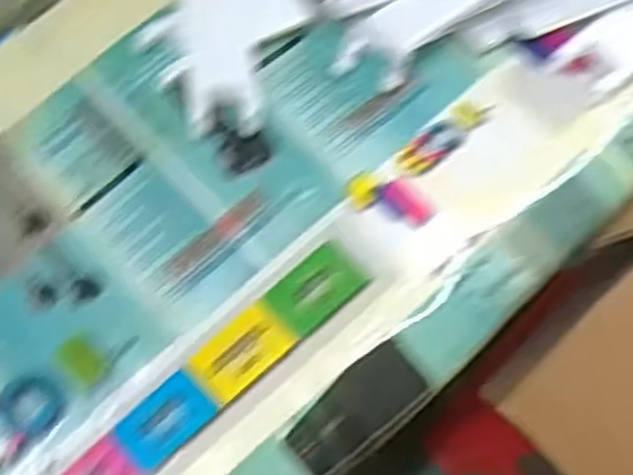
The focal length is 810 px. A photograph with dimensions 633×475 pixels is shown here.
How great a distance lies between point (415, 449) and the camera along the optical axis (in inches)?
43.85

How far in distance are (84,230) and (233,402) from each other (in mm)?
130

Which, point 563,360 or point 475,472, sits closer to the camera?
point 563,360

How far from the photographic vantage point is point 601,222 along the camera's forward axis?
0.478m

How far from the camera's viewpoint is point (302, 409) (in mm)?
409

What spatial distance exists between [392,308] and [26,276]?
201mm

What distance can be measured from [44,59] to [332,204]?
0.202 meters

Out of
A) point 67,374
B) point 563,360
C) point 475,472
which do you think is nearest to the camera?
point 67,374

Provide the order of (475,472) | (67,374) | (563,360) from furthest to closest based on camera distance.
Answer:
(475,472)
(563,360)
(67,374)

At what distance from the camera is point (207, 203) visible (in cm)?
45.4

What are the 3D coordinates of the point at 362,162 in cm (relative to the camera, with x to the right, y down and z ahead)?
(2.4, -4.2, 47.5)

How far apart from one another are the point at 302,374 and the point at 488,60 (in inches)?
8.74

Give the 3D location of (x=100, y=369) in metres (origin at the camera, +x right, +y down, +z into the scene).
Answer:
(-0.115, 0.070, 0.414)

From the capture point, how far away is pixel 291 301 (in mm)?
433

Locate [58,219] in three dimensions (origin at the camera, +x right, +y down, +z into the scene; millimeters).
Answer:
(-147, -10, 446)

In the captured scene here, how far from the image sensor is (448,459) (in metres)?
1.112

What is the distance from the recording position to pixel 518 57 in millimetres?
502

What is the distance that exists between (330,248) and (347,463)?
11.6 centimetres

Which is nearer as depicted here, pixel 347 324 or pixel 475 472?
pixel 347 324

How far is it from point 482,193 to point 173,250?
17.5cm

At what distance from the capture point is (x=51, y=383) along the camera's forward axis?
0.409 m

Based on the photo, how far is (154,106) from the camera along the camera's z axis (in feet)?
1.544
